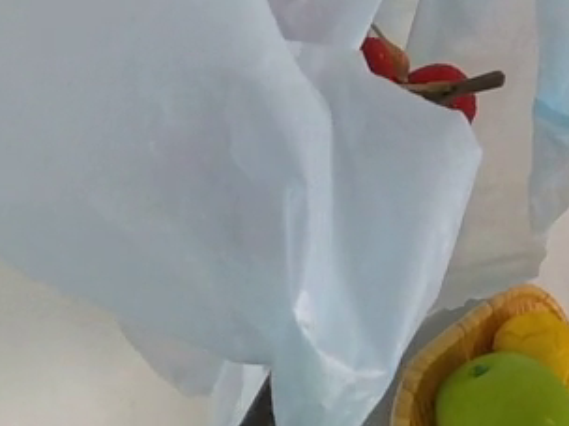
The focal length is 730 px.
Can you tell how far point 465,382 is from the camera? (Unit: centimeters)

about 40.7 cm

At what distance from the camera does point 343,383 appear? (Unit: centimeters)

about 10.2 cm

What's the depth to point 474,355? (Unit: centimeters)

about 45.3 cm

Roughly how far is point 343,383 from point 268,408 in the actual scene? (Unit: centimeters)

about 1.9 cm

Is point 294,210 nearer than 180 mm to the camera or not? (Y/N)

Y

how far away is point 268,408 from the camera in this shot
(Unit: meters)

about 0.116 m

